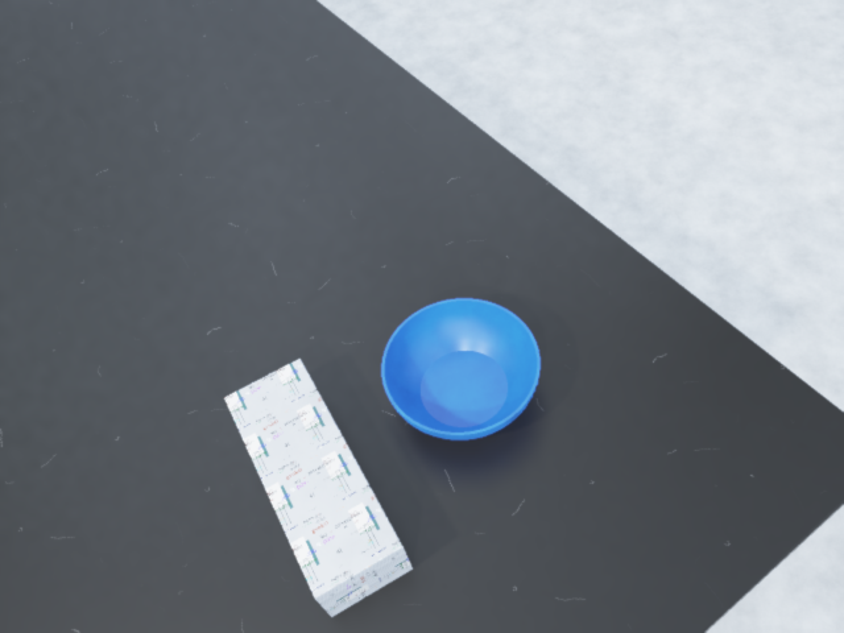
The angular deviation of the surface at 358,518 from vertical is 90 degrees.
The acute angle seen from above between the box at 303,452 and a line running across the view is 61 degrees.
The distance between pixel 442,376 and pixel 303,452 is 0.17 meters.
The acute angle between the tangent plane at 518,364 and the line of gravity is 41 degrees.
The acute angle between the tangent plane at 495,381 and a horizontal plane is 0 degrees.
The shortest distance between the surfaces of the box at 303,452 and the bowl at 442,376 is 0.06 meters.
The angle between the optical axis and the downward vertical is 35 degrees.
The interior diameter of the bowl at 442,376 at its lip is 0.15 meters.
